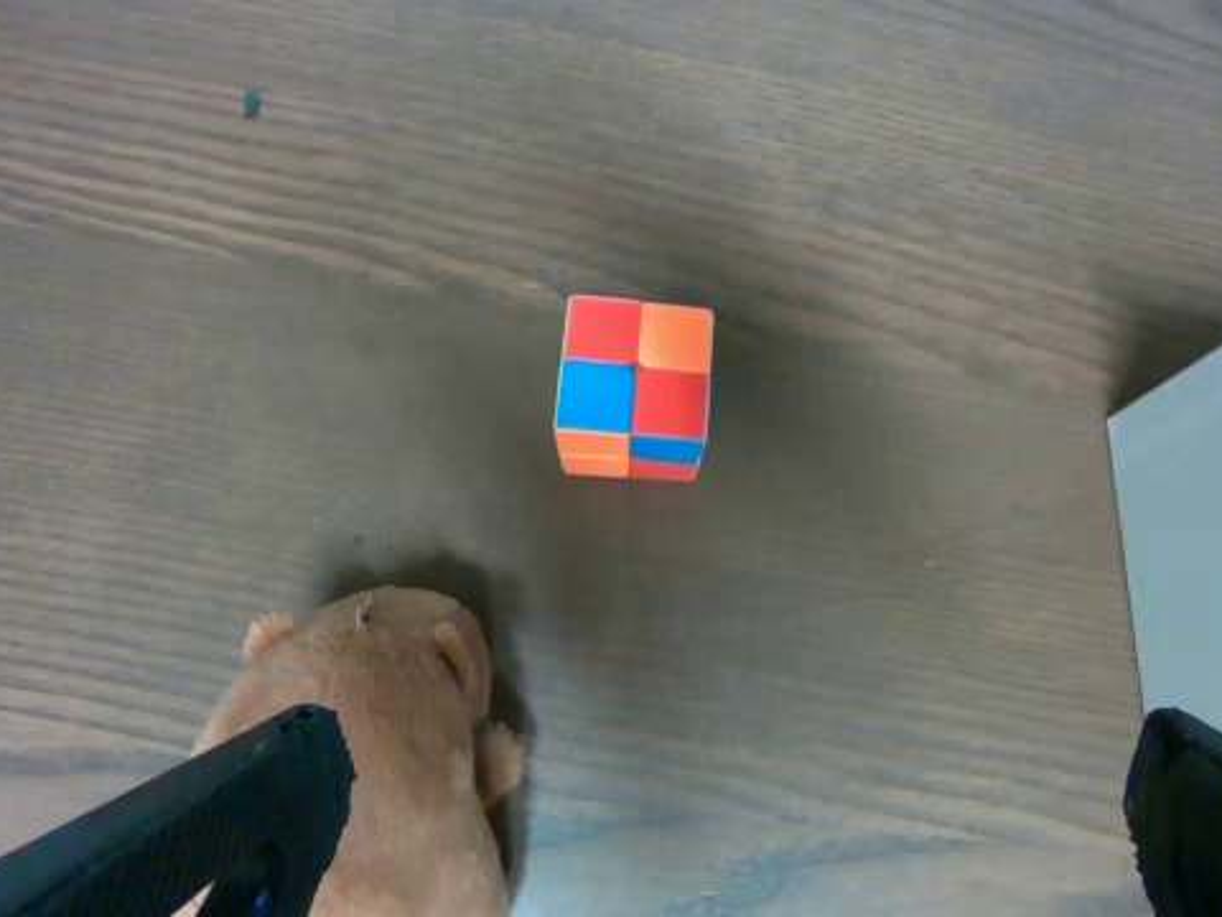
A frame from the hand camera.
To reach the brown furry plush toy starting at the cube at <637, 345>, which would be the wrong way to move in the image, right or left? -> right
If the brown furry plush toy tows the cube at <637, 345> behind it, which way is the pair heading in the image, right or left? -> left
